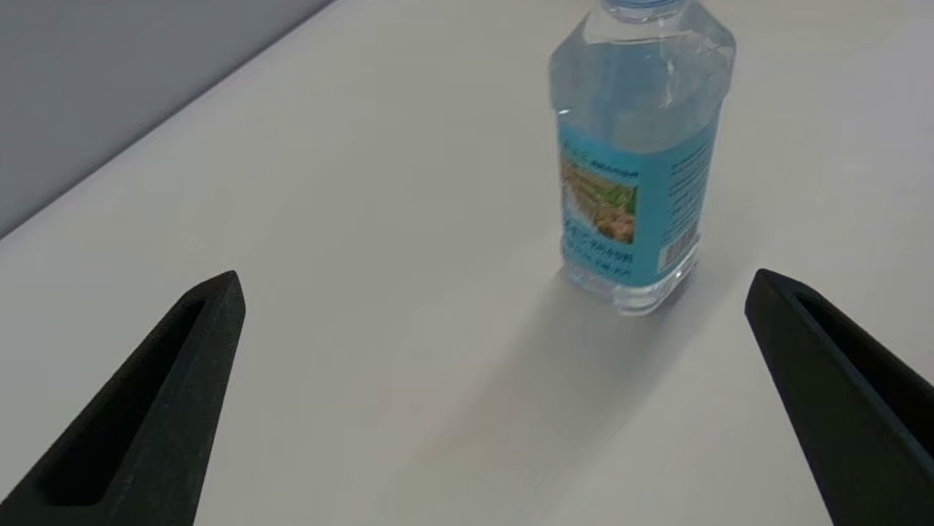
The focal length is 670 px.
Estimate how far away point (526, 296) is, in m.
0.348
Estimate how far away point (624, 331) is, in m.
0.325
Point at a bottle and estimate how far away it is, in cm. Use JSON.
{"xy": [644, 60], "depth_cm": 23.1}
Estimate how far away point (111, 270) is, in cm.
41.4
